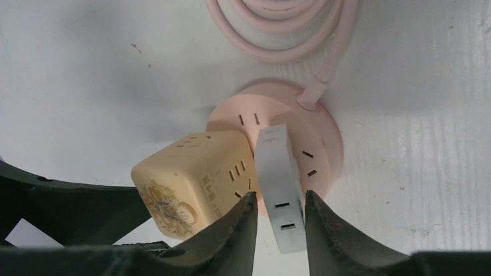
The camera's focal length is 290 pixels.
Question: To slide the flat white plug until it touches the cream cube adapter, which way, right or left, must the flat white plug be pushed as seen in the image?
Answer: left

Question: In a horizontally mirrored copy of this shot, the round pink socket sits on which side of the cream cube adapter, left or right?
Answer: left

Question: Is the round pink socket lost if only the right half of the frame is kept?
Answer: no

